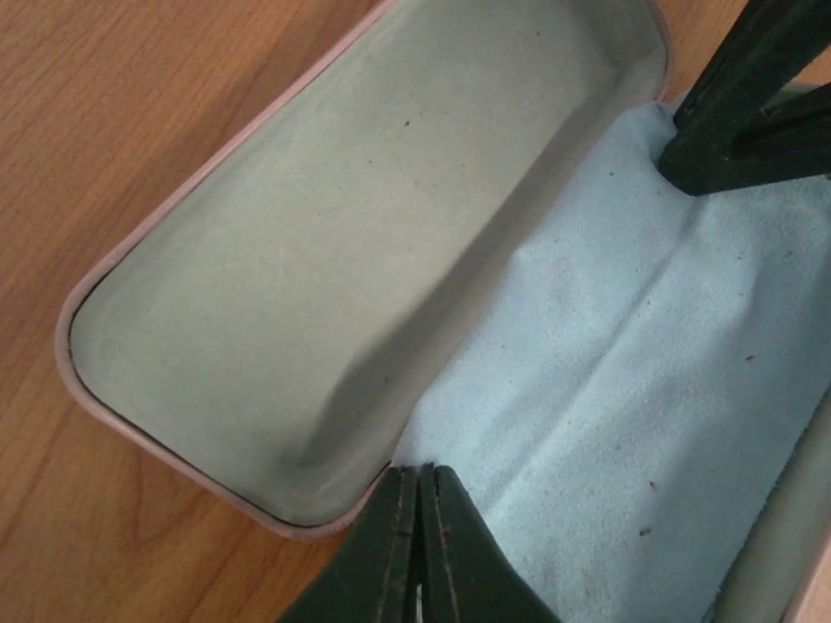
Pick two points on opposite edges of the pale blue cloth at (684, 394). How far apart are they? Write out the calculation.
Physical size ≈ 7.7 cm
Opposite edges: (498, 294), (791, 452)
Size in pixels = sqrt((791 - 498)^2 + (452 - 294)^2) = 333 px
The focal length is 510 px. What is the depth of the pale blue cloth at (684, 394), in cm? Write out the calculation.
Depth = focal length * physical size / size in pixels = 510 * 7.7 / 333 = 11.8 cm
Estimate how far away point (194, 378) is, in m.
0.115
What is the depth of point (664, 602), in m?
0.108
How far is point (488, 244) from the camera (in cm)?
12.9
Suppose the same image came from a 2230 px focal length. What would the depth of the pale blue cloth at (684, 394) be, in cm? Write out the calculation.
Depth = focal length * physical size / size in pixels = 2230 * 7.7 / 333 = 51.6 cm
